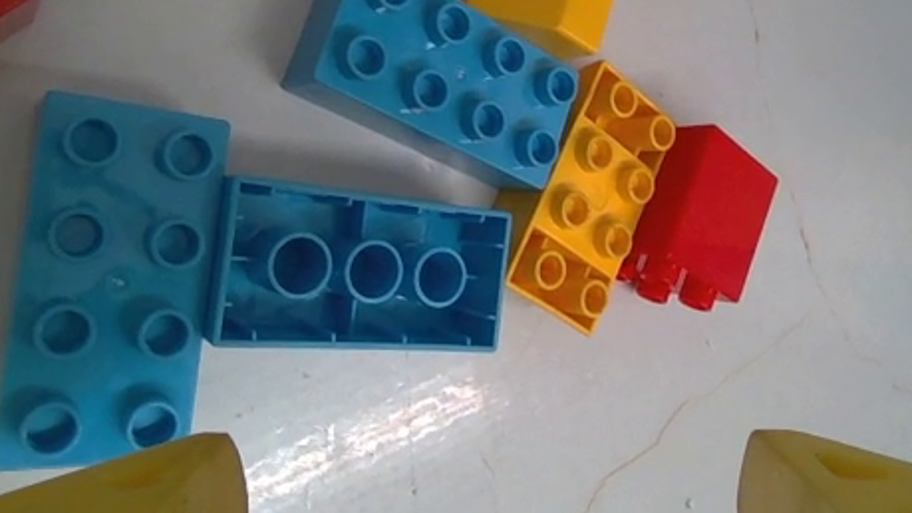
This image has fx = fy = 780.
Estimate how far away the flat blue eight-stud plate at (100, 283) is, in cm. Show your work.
True span ≈ 3.1 cm
Edge pixels: (16, 279), (206, 307)
Span in the image = sqrt((206 - 16)^2 + (307 - 279)^2) = 192 px
Depth = focal length * true span / span in the image = 780 * 3.1 / 192 = 12.6 cm
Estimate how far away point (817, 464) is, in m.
0.079
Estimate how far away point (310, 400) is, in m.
0.176
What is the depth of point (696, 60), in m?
0.247
